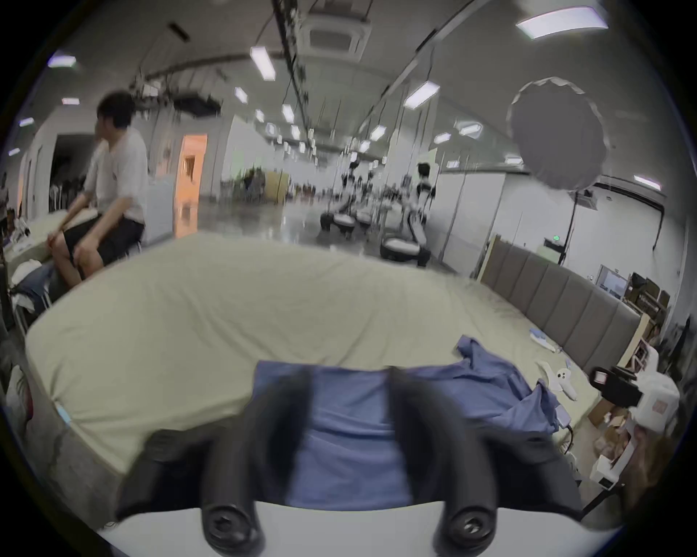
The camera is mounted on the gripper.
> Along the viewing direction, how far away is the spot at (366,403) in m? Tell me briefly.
0.3 metres, roughly.
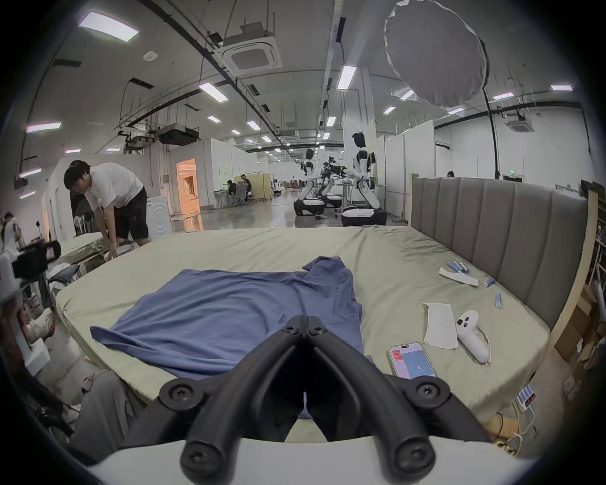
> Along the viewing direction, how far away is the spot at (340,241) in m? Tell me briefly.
0.9 metres, roughly.
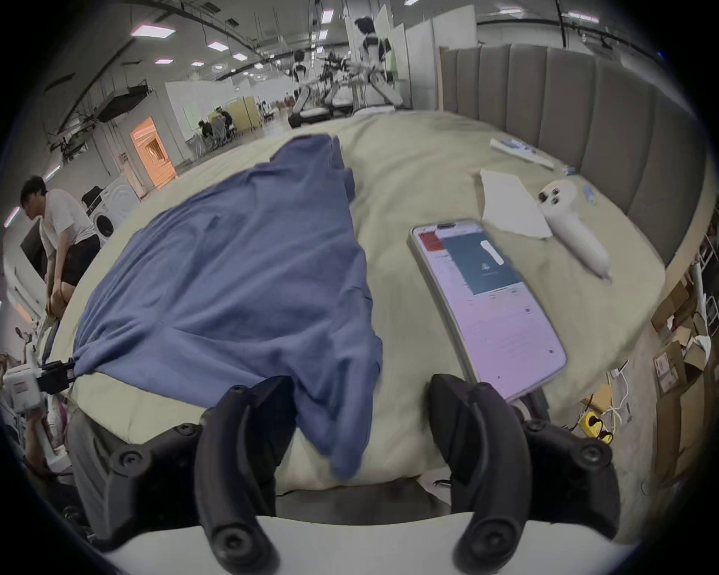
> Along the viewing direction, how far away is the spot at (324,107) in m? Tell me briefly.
2.8 metres, roughly.
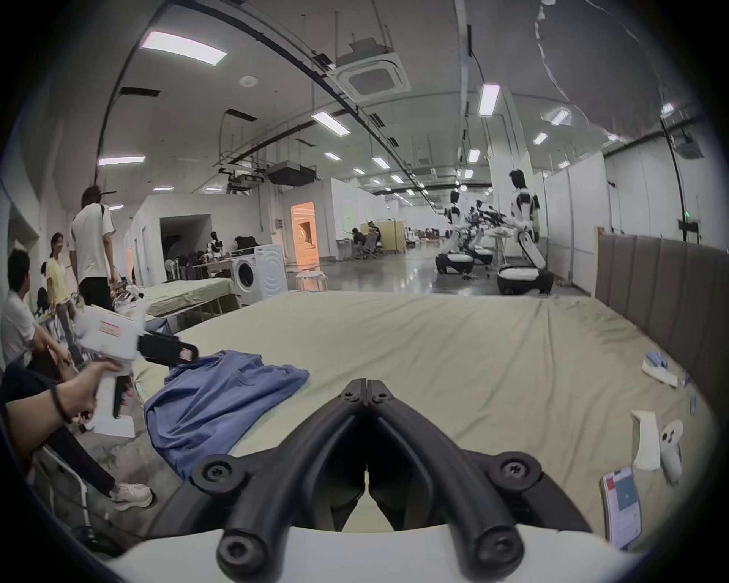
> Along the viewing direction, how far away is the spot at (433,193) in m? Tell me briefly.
7.1 metres, roughly.
